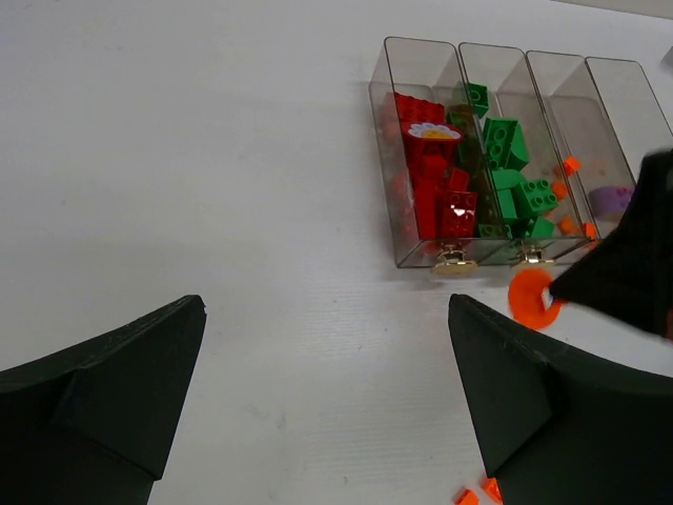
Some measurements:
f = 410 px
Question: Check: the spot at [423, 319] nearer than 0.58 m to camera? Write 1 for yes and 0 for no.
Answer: 1

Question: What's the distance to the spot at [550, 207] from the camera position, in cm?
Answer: 39.0 cm

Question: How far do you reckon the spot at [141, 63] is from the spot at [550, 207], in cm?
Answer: 42.5 cm

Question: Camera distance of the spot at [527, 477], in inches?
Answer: 3.5 in

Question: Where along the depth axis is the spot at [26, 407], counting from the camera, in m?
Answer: 0.067 m

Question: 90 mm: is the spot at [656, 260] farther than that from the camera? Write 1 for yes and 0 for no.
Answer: 1

